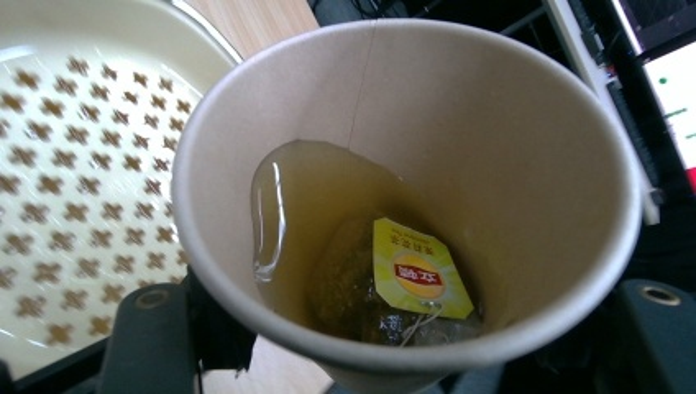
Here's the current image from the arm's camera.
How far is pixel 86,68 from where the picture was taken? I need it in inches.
That's 5.7 in.

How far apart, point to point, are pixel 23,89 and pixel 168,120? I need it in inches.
roughly 1.9 in

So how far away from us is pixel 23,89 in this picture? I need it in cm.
It's 12.9 cm away.

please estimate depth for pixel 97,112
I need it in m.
0.143 m from the camera.

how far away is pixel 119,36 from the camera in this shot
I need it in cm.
It's 15.3 cm away.

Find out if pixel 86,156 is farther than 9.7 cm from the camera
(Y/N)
Y

